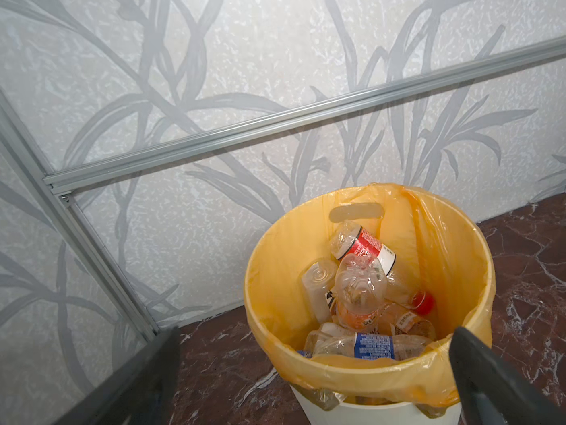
Is the bin @ column 369, row 362 located at the right of the gripper, in this picture? (Y/N)
Y
How far to go forward till I'm level with the bin @ column 369, row 362? Use inches.
3
Teleop check: in the wrist view, should I jog up or down to line up with the bin @ column 369, row 362, and how far? Use inches. Use signs: + is up.
-5
